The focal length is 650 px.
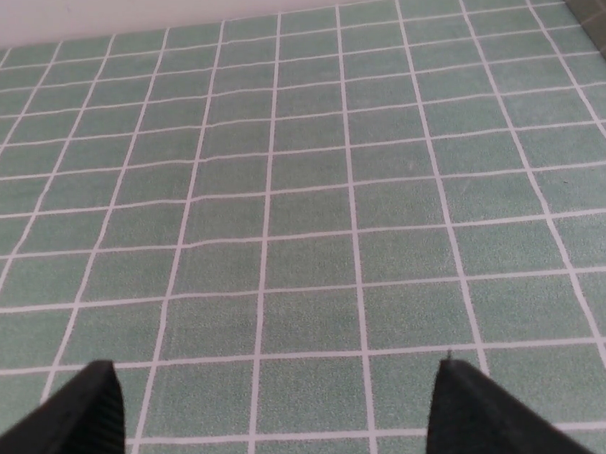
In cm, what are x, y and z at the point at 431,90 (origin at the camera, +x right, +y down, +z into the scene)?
(9.4, -10.1, 49.1)

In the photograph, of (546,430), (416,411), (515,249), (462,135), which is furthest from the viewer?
(462,135)

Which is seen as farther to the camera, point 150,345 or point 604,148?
point 604,148

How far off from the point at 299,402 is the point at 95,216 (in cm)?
20.3

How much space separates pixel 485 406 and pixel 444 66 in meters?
0.451

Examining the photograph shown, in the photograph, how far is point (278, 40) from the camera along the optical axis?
58.1 cm

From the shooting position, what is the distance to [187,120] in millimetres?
500

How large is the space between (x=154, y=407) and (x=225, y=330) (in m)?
0.055

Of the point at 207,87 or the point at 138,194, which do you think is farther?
the point at 207,87

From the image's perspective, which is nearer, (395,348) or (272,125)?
(395,348)

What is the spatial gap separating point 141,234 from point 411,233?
0.546 feet

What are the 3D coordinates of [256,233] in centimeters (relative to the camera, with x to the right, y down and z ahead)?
(-2.8, 0.4, 39.2)

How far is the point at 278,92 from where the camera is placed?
515mm

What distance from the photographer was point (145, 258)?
386 millimetres

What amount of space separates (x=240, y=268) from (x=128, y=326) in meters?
0.071

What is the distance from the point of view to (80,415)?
9.1 cm

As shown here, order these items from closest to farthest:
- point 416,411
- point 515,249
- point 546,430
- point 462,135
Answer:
point 546,430 < point 416,411 < point 515,249 < point 462,135

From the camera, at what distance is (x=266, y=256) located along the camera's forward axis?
376 mm

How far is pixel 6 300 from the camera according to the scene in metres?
0.371

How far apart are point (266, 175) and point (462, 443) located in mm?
342

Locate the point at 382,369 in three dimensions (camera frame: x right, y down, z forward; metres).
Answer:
(0.037, 0.068, 0.309)

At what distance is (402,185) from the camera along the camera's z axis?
1.350ft

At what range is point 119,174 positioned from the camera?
1.495 feet
